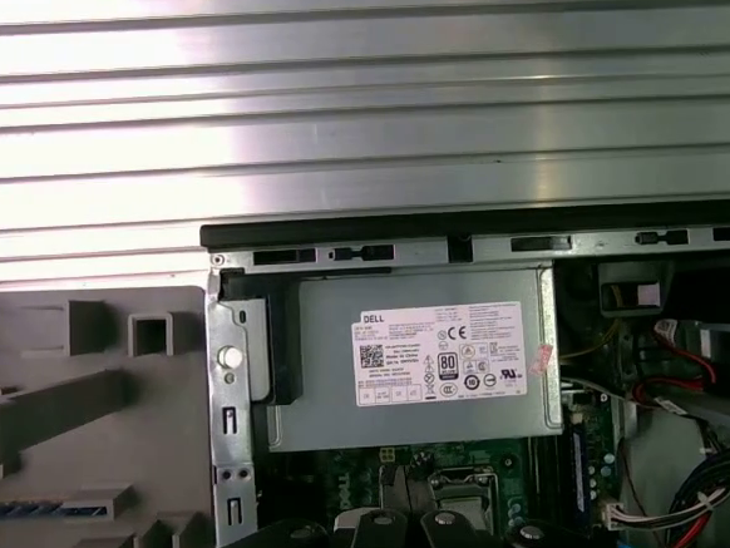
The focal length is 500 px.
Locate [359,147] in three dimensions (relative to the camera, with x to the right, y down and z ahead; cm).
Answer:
(-0.4, -9.8, 38.9)

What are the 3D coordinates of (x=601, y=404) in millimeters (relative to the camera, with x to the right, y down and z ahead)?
(174, 96, 359)

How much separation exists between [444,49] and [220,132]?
0.613 ft

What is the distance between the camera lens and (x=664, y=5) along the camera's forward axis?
1.300ft

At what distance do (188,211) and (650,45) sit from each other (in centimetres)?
38.6

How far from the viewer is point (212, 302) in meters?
0.210

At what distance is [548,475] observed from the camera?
0.352m

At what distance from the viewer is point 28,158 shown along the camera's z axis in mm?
388

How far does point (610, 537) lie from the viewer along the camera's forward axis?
0.337 m

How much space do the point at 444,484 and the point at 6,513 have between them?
0.313 metres

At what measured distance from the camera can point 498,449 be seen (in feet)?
1.177

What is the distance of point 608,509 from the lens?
0.334 meters

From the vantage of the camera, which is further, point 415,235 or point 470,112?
point 470,112

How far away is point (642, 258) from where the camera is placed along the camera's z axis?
0.734ft

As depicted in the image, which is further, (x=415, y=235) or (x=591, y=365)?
(x=591, y=365)

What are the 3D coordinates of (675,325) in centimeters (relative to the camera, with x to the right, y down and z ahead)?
(19.3, 3.2, 30.3)

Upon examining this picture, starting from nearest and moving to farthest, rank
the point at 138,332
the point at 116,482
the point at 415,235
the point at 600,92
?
the point at 415,235
the point at 138,332
the point at 116,482
the point at 600,92

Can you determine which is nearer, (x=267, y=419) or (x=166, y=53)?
(x=267, y=419)

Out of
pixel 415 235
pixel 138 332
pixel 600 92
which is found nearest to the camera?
pixel 415 235

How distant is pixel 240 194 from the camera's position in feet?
1.265

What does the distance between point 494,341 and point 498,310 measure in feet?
0.047

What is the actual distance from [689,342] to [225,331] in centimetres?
34.8

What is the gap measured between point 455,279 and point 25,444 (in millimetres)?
235
